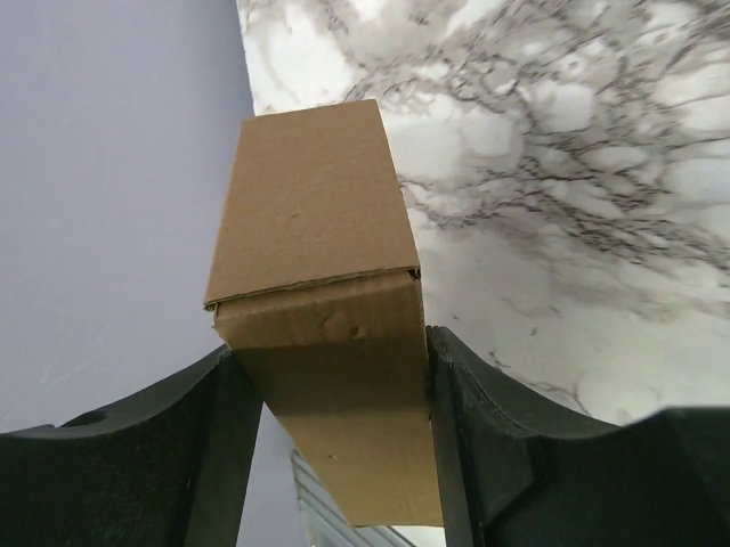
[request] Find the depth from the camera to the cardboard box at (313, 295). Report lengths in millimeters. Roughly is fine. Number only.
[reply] 101
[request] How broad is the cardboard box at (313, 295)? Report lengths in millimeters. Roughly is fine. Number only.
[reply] 48
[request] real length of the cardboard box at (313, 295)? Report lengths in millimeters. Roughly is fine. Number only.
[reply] 145
